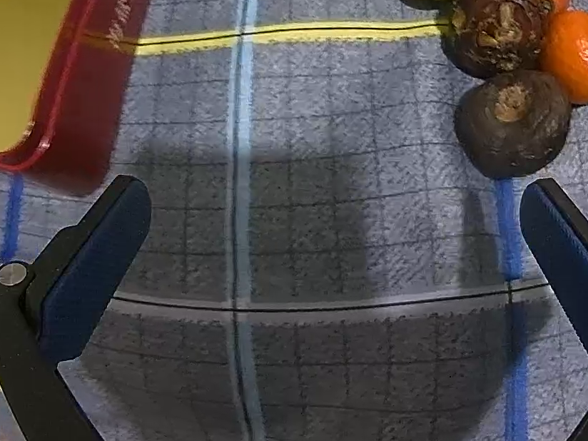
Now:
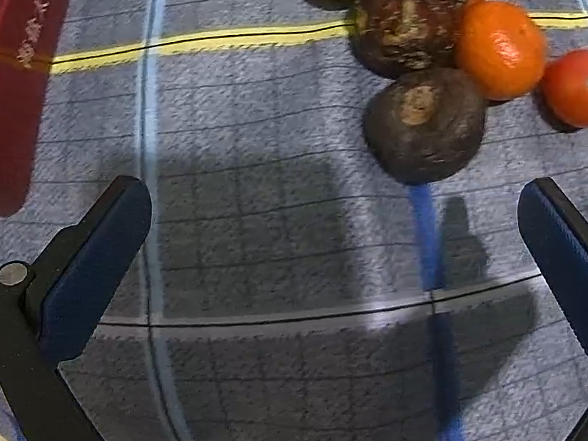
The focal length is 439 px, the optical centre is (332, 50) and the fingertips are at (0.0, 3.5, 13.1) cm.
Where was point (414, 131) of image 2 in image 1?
[508, 128]
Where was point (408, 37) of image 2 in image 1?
[505, 39]
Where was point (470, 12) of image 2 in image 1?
[556, 19]
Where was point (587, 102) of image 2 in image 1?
out of view
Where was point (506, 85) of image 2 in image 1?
out of view
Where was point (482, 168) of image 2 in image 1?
[558, 167]
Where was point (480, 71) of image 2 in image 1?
[565, 75]
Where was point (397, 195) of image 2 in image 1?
[484, 189]
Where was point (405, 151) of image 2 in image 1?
[499, 146]
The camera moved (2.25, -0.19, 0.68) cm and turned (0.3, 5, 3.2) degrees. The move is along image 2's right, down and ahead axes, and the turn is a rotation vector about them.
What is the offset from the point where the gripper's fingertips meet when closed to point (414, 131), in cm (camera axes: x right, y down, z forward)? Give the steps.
Same point in image 1: (508, 128)
Lens distortion: too large to triangulate
Depth ~ 13.8 cm
Right of the camera = (x - centre x) * depth / focal length = (414 - 332) * 13.8 / 439 = 2.6 cm
Down from the camera = (y - centre y) * depth / focal length = (131 - 50) * 13.8 / 439 = 2.5 cm
Offset = (right, down, depth) - fingertips = (2.6, 2.5, 13.8) - (0.0, 3.5, 13.1) = (2.6, -1.0, 0.7) cm
If I closed now, would that point be between the fingertips? maybe
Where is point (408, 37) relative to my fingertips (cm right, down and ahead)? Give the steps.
Same point in image 1: (505, 39)
Lens distortion: too large to triangulate
Depth ~ 14.8 cm
Right of the camera = (x - centre x) * depth / focal length = (408 - 332) * 14.8 / 439 = 2.6 cm
Down from the camera = (y - centre y) * depth / focal length = (37 - 50) * 14.8 / 439 = -0.4 cm
Offset = (right, down, depth) - fingertips = (2.6, -0.4, 14.8) - (0.0, 3.5, 13.1) = (2.6, -3.9, 1.7) cm
If I closed now, would that point be between the fingertips? no
